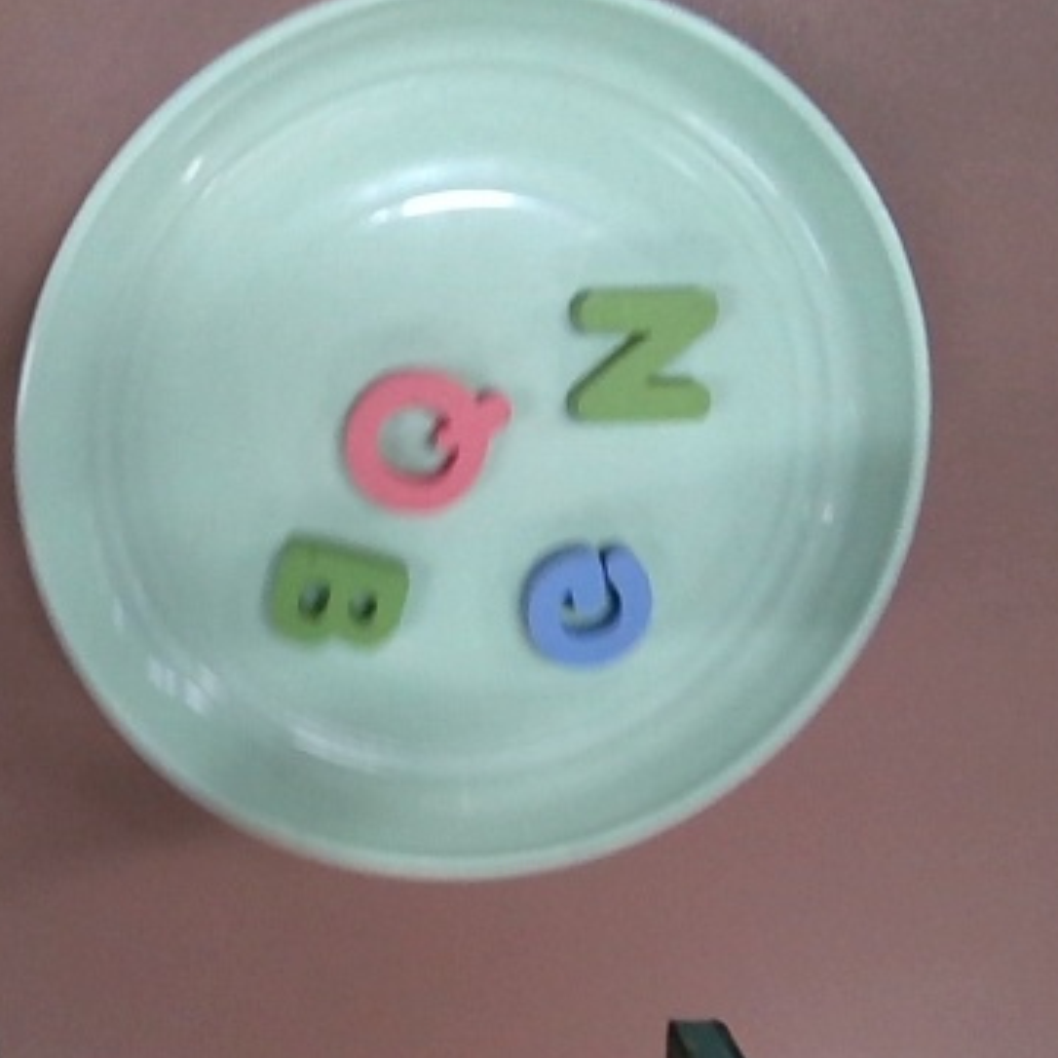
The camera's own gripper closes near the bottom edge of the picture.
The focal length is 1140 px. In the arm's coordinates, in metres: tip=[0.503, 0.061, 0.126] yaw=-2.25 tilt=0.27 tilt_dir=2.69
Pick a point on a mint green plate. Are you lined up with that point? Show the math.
Mint green plate: pixel (197, 305)
Where the gripper would land: (325, 683)
Gap right in the image ~ -0.025 m
Gap up in the image ~ 0.092 m
Image right, in the arm's axes = (cos(yaw), sin(yaw)) = (cos(-2.25), sin(-2.25)) = (-0.628, -0.778)
Image up, in the arm's axes = (-sin(yaw), cos(yaw)) = (0.778, -0.628)
Move = gap right * image right + gap up * image up = -0.025 * (-0.628, -0.778) + 0.092 * (0.778, -0.628) = (0.087, -0.038) m
New position = tip + move = (0.503, 0.061) + (0.087, -0.038) = (0.590, 0.023) m
Length of the move = sqrt(0.087**2 + (-0.038)**2) = 0.095 m
Lined up (within 0.02 m)? 0.095 >= 0.02, so no
